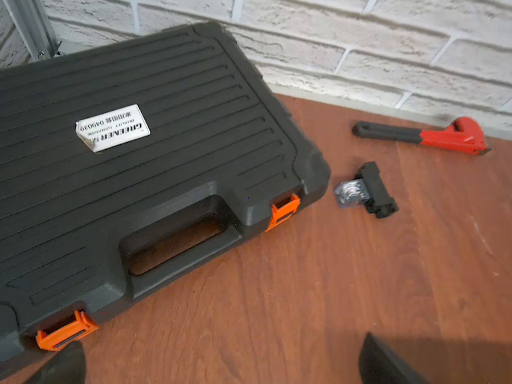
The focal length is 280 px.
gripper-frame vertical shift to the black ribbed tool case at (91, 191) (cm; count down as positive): 3
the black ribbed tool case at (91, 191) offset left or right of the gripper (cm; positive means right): -12
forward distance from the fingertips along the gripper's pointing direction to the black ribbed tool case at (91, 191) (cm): 17
